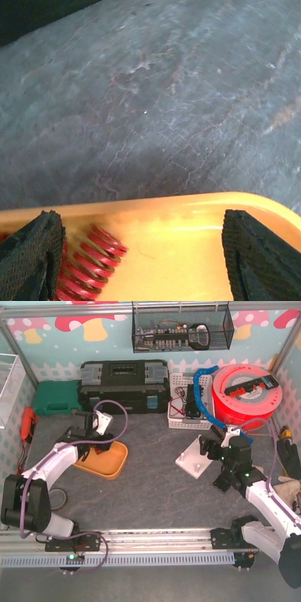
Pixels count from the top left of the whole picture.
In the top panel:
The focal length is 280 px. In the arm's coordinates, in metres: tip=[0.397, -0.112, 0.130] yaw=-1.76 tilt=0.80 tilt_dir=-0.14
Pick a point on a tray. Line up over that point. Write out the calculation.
Tray: at (197, 202)
Going straight down, the gripper lands at: (157, 241)
Error right in the image ~ 0.026 m
Error up in the image ~ 0.020 m
Image right, in the arm's axes = (cos(yaw), sin(yaw)) = (cos(-1.76), sin(-1.76)) = (-0.188, -0.982)
Image up, in the arm's axes = (-sin(yaw), cos(yaw)) = (0.982, -0.188)
Move = error right * image right + error up * image up = 0.026 * (-0.188, -0.982) + 0.020 * (0.982, -0.188) = (0.015, -0.029) m
Target = tip + move = (0.397, -0.112) + (0.015, -0.029) = (0.412, -0.141) m
Length of the move = sqrt(0.015**2 + (-0.029)**2) = 0.033 m
Already lined up (within 0.02 m)? 0.033 >= 0.02, so no
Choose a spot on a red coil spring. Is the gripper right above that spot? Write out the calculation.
Red coil spring: at (87, 266)
Going straight down, the gripper lands at: (157, 241)
Error right in the image ~ -0.044 m
Error up in the image ~ -0.016 m
Image right, in the arm's axes = (cos(yaw), sin(yaw)) = (cos(-1.76), sin(-1.76)) = (-0.188, -0.982)
Image up, in the arm's axes = (-sin(yaw), cos(yaw)) = (0.982, -0.188)
Move = error right * image right + error up * image up = -0.044 * (-0.188, -0.982) + (-0.016) * (0.982, -0.188) = (-0.007, 0.046) m
Target = tip + move = (0.397, -0.112) + (-0.007, 0.046) = (0.390, -0.066) m
Length of the move = sqrt((-0.007)**2 + 0.046**2) = 0.047 m
Lined up (within 0.02 m)? 0.047 >= 0.02, so no
